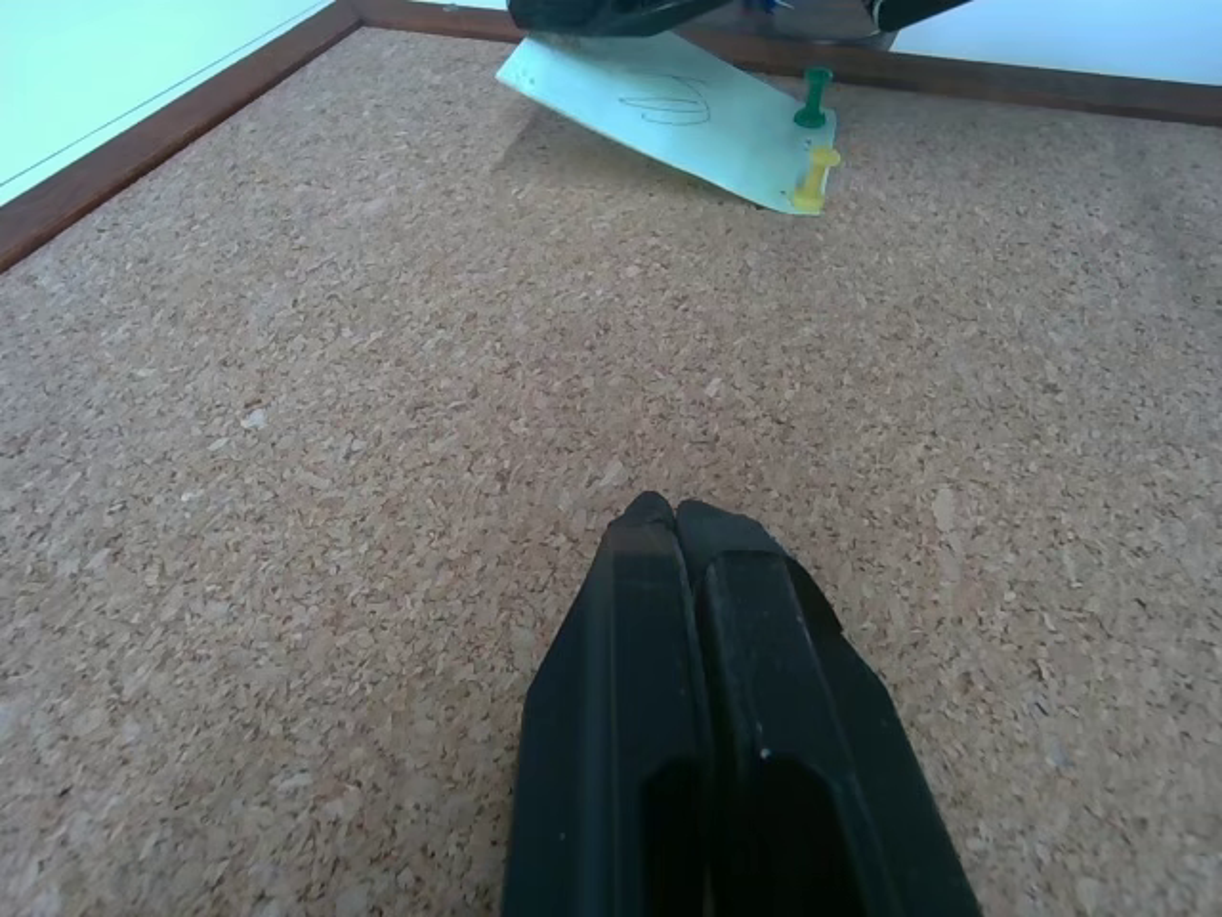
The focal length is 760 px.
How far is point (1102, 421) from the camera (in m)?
0.122
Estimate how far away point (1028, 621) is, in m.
0.099
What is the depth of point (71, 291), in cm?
15.2
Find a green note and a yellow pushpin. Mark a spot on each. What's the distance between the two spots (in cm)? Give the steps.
Green note: at (655, 94), depth ≈ 18.0 cm
Yellow pushpin: at (808, 195), depth ≈ 16.7 cm
Offset across the image ≈ 4.4 cm
Depth offset = 18.0 − 16.7 = 1.3 cm
Distance = √(offset across the image² + depth offset²) = √(4.4² + 1.3²) = 4.6 cm
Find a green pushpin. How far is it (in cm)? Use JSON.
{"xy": [808, 115], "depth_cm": 18.7}
